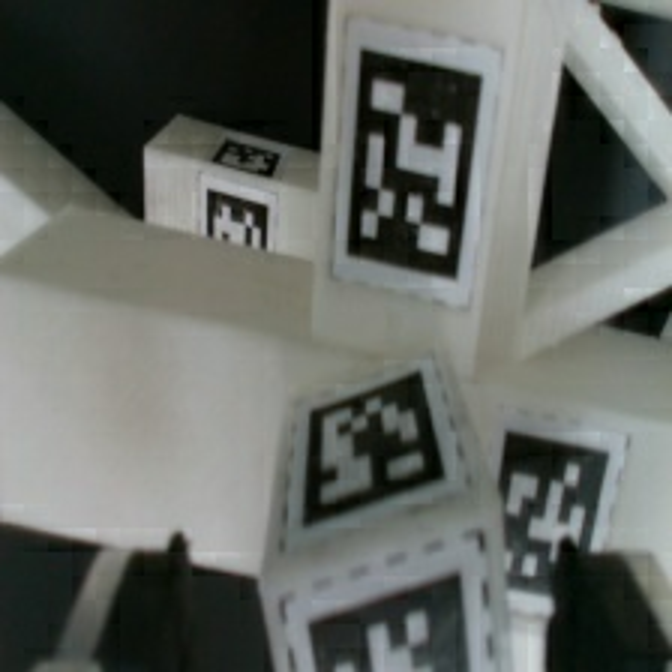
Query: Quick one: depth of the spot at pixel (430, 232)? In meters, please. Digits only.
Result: 0.083
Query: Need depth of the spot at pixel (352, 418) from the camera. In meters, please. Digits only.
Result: 0.079
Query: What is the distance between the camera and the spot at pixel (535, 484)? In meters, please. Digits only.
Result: 0.092
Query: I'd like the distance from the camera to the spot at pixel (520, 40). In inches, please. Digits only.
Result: 3.0
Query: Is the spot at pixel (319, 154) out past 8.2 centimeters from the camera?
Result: Yes
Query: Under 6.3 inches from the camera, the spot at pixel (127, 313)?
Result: Yes
